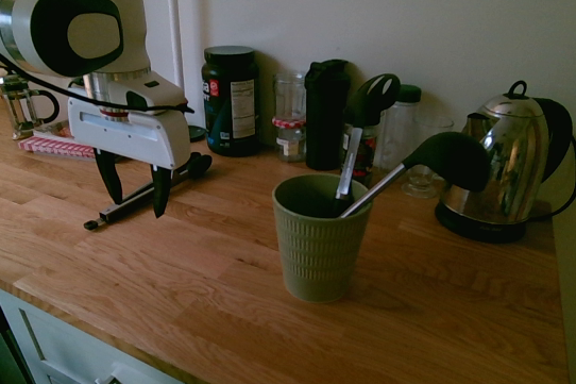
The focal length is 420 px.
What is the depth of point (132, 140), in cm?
58.0
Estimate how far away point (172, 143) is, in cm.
54.8
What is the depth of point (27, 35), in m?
0.414
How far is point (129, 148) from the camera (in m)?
0.590
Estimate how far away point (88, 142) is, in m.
0.623
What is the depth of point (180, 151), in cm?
56.4
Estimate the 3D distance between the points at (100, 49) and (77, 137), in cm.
21.4
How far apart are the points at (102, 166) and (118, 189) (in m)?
0.047
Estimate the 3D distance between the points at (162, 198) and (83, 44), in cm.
24.9
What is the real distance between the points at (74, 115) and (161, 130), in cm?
16.7
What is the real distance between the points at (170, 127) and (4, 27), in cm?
19.8
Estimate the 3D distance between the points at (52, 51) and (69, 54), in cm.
1.6
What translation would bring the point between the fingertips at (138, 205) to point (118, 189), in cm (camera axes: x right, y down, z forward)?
-3.5, -2.6, 0.7
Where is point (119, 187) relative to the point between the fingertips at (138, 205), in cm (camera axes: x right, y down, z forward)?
-3.3, -3.0, 0.8
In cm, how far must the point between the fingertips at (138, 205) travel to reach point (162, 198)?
5.9
